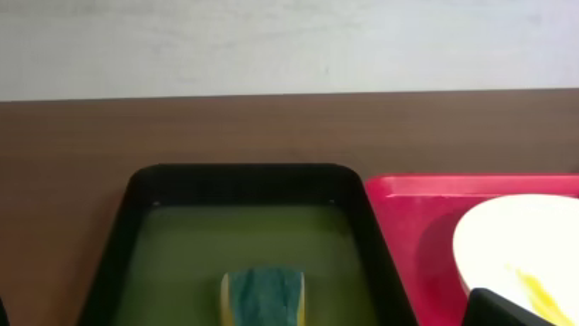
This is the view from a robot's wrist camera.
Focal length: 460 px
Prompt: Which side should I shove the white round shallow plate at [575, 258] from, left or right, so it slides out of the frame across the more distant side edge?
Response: right

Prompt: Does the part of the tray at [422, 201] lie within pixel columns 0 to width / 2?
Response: no

